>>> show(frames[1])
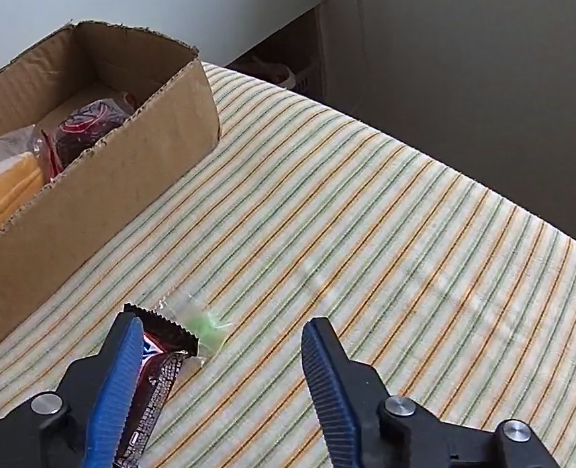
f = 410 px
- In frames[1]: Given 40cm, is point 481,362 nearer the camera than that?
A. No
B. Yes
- B
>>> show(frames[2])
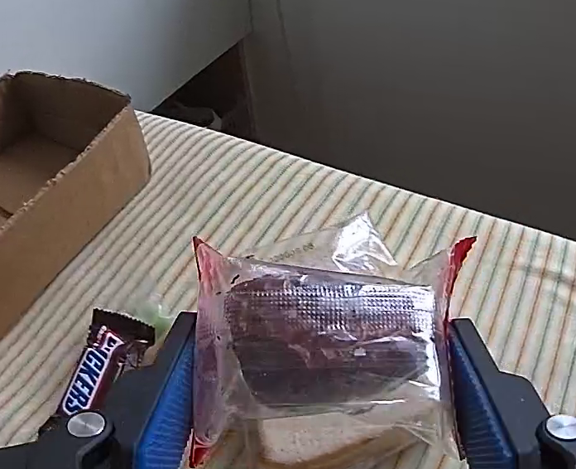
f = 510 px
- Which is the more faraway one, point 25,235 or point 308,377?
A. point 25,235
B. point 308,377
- A
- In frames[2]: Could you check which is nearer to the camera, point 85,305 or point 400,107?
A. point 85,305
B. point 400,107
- A
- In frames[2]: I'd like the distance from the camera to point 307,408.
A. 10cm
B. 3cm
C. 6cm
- A
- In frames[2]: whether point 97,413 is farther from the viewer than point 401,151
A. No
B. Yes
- A
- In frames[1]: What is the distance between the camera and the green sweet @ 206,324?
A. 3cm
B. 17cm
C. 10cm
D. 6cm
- B
